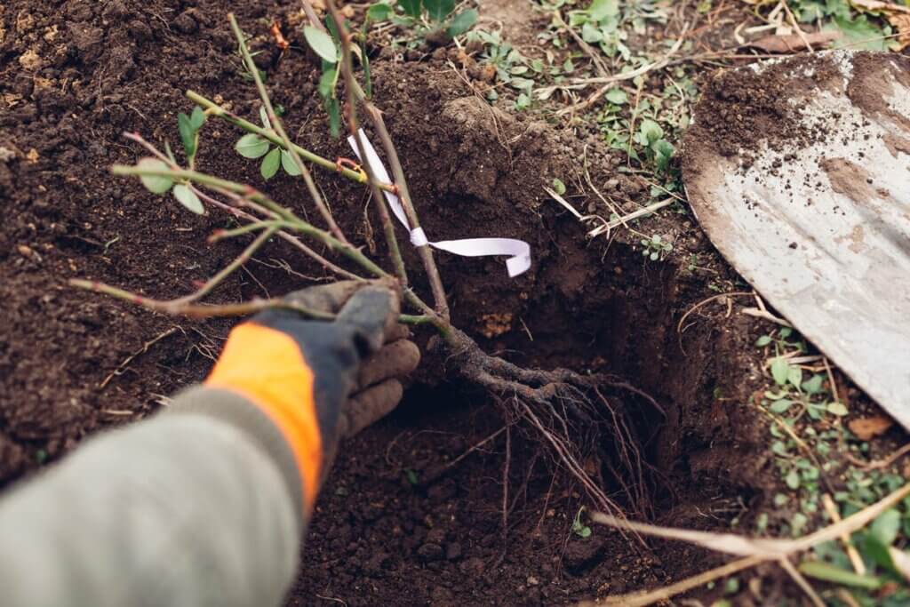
**Verify: the orange glove cuff at 275,391 has smaller depth from the camera than the exposed root at 566,420.**
Yes.

**how far away is the black and orange glove at 320,369 from the camera in this shot
In meters, please. Use a full sentence.**
The black and orange glove at 320,369 is at a depth of 0.765 m.

**Do you think point 92,517 or the bare branch at 284,135 is closer to the camera? Use a full sentence.**
For point 92,517 versus the bare branch at 284,135, closer to the camera is point 92,517.

**At what distance from the camera does the white plastic ribbon at 450,245 appear? In meters, please. Use a full sentence.**
Along the camera's viewing axis, the white plastic ribbon at 450,245 is 1.026 m out.

**Measure how far the black and orange glove at 320,369 and the bare branch at 284,135 are from each other. In meters, please. Use a full sentence.**
As the crow flies, the black and orange glove at 320,369 to the bare branch at 284,135 is 0.247 m.

**Give the depth of point 392,67 relative to the camera. In meters, please. Use a full sentence.**
The camera is separated from point 392,67 by 1.080 m.

**Report the depth value at point 117,64. In meters, please. Use a full sentence.**
The distance from the camera to point 117,64 is 1.032 m.

